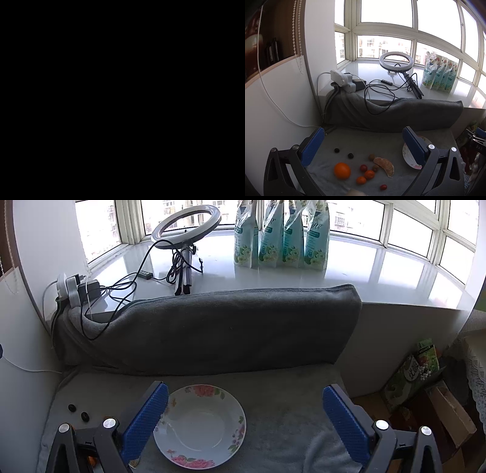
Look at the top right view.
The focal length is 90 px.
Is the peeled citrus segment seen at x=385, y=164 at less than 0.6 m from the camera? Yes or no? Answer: Yes.
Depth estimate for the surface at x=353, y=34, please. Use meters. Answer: 0.771 m.
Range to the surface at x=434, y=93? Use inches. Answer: 15.9 in.
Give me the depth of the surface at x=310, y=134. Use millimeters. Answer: 357 mm.
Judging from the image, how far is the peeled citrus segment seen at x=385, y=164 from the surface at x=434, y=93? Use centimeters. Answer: 43.1 cm.
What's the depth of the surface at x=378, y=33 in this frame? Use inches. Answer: 29.3 in.
